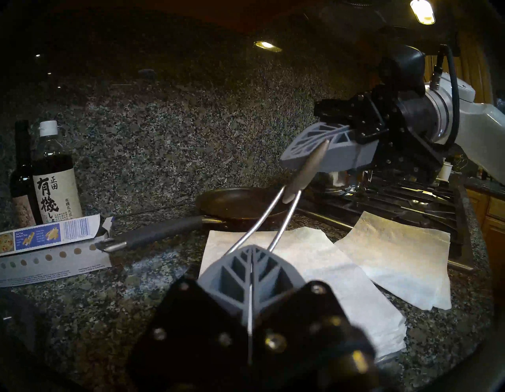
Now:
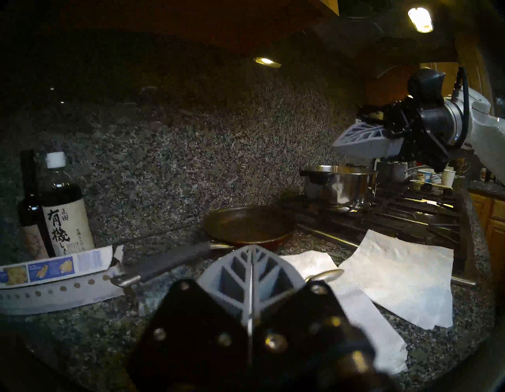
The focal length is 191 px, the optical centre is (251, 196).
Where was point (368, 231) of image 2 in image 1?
[364, 213]
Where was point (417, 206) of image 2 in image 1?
[413, 194]
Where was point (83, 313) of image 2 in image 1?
[68, 284]
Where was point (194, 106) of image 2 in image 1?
[191, 81]
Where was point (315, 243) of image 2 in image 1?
[309, 223]
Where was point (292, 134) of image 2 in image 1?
[290, 117]
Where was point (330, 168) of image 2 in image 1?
hidden
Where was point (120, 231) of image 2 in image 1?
[111, 206]
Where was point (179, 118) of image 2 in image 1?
[175, 94]
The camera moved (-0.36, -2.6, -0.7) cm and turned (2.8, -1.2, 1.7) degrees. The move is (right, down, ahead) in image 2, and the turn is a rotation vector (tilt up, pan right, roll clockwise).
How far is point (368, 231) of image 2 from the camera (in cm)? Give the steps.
In image 1: (364, 213)
Lens distortion: too large to triangulate
Depth by eye ≈ 36.7 cm
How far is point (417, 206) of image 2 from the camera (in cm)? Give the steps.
In image 1: (413, 194)
Lens distortion: too large to triangulate
Depth by eye ≈ 56.4 cm
